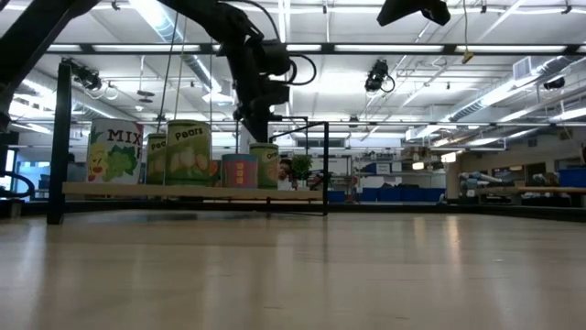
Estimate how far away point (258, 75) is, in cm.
60.8
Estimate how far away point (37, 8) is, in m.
0.423
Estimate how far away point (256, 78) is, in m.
0.605
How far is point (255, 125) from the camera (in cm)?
61.2
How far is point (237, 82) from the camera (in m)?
0.593
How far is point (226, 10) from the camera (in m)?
0.573
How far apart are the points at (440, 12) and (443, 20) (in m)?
0.019
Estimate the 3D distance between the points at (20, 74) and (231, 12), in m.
0.349
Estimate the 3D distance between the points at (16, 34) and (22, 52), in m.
0.025
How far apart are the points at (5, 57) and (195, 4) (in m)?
0.298
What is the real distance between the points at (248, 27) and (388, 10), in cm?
26.7
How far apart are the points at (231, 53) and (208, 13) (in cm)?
8.0
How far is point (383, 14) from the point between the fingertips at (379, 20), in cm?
1.4
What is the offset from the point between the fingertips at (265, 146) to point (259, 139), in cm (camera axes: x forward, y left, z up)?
-1.4, 1.2, 1.3
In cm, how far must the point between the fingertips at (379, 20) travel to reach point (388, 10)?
2.3
